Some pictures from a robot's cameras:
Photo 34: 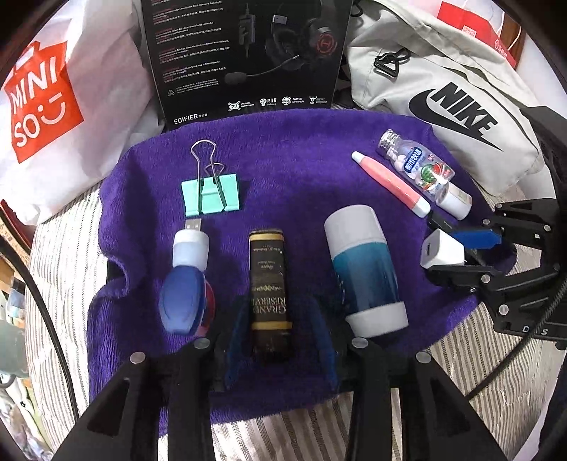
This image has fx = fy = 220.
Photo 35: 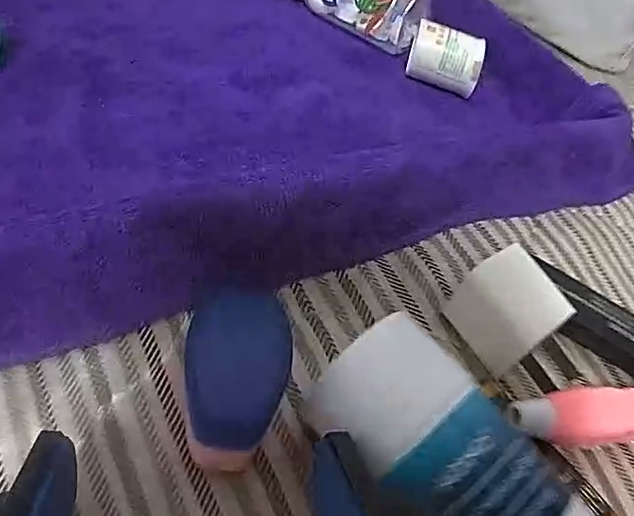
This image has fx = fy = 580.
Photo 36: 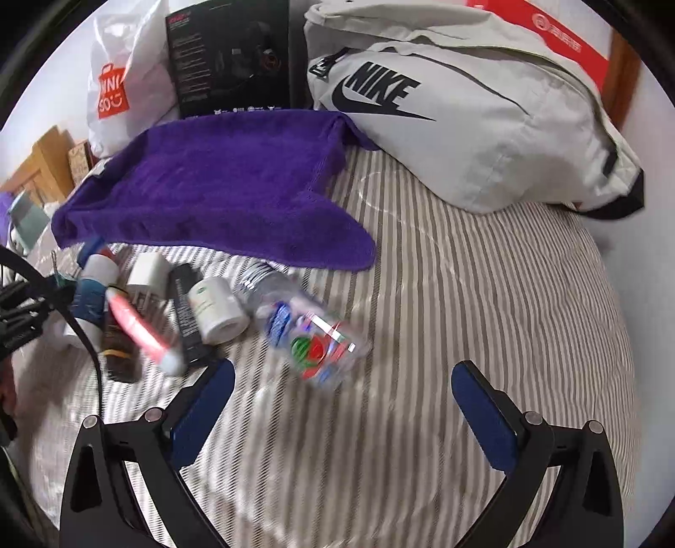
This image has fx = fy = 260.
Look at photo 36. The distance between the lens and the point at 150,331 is 0.132 m.
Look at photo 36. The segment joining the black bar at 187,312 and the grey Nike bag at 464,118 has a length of 0.251 m.
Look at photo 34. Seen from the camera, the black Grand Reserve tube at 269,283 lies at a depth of 0.124 m.
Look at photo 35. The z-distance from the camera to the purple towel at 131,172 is 0.180 m.
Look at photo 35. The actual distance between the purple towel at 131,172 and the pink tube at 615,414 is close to 0.167 m.
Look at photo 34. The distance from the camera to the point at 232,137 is 0.171 m.
